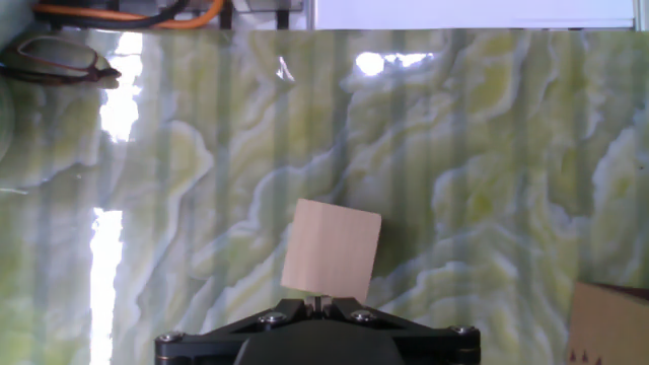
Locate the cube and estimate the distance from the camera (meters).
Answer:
(332, 252), 0.252 meters

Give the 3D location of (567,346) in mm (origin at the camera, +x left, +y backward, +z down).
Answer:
(-154, -295, 108)

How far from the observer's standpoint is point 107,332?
0.995 ft

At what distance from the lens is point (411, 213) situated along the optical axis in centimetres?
30.4

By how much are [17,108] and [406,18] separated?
0.273 m

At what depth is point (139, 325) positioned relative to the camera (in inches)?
11.94

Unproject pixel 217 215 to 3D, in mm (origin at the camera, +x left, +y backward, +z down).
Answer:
(74, -307, 25)

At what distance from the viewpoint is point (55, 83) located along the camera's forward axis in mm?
316

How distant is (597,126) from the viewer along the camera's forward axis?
30.5 cm

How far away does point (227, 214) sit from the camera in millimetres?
307

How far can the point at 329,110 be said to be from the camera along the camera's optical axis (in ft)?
1.020

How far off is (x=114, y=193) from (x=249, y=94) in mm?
113

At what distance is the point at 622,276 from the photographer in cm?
29.8

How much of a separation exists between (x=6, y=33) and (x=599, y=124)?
387 millimetres

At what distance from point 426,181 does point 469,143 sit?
0.038 meters
